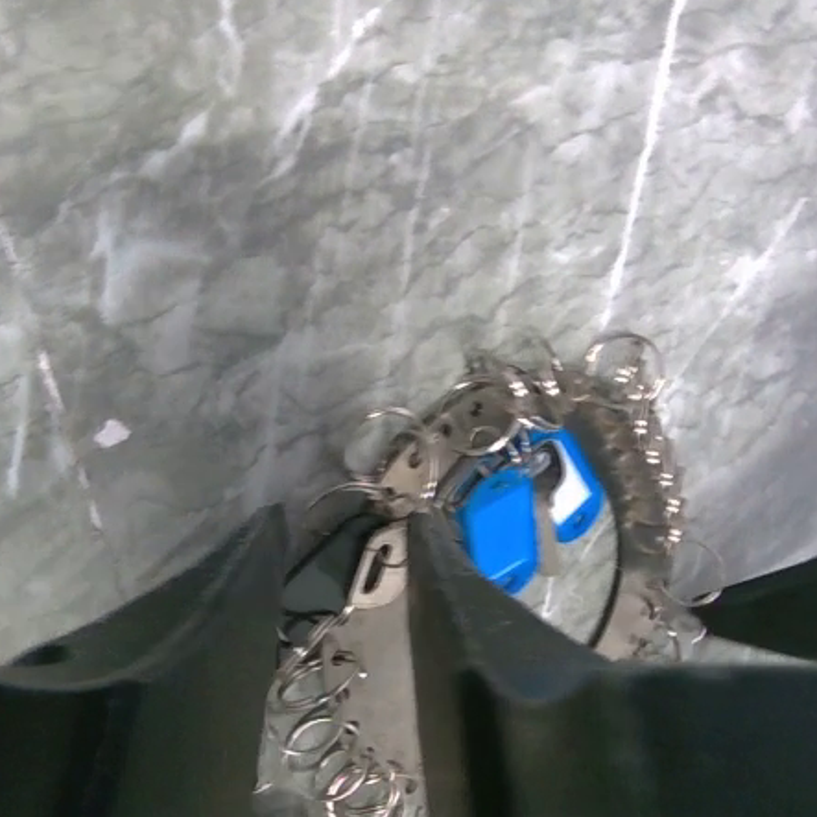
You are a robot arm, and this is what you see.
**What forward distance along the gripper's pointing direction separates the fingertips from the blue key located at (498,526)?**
2.9 centimeters from the fingertips.

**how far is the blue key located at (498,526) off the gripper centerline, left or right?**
About 4.1 centimeters right, I think.

